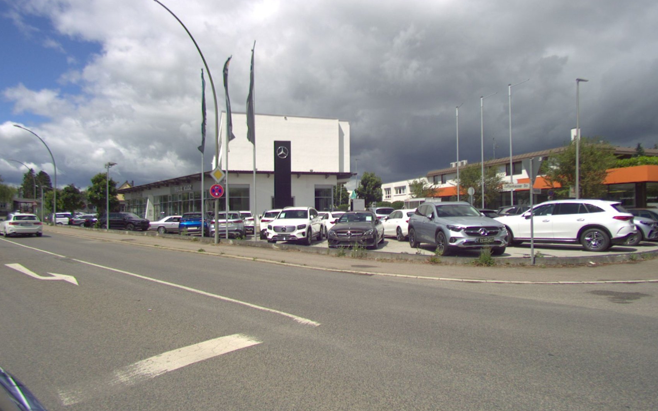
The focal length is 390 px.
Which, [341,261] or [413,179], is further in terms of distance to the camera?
[413,179]

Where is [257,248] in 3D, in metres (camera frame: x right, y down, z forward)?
(-2.88, 1.68, 15.46)

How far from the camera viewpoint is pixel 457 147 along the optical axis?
28.9m

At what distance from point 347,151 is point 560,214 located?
98.4 ft

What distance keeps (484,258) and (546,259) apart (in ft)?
5.43

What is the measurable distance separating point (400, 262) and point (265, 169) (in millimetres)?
29092

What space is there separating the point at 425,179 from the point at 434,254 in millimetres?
51687

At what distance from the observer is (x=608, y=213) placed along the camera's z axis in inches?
476

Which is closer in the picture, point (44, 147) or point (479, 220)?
point (479, 220)

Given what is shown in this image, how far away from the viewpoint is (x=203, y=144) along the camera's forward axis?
21.2 metres

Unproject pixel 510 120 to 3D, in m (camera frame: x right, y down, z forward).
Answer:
(11.19, -5.12, 23.85)

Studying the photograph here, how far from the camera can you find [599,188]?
30.1 metres

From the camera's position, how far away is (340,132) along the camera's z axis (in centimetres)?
4166

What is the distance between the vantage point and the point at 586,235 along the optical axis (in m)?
12.4

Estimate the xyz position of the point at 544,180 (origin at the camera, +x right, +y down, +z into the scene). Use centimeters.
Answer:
(2176, -246, 3915)

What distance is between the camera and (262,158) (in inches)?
1514

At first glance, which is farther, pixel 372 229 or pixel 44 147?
pixel 44 147

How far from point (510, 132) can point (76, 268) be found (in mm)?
23277

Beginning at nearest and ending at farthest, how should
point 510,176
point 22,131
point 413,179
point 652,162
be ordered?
point 652,162, point 22,131, point 510,176, point 413,179

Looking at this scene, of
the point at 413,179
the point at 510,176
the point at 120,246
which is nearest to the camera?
the point at 120,246

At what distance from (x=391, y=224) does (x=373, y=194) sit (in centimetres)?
2291

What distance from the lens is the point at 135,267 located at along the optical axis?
10.9 metres

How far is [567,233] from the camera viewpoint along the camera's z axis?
1276cm
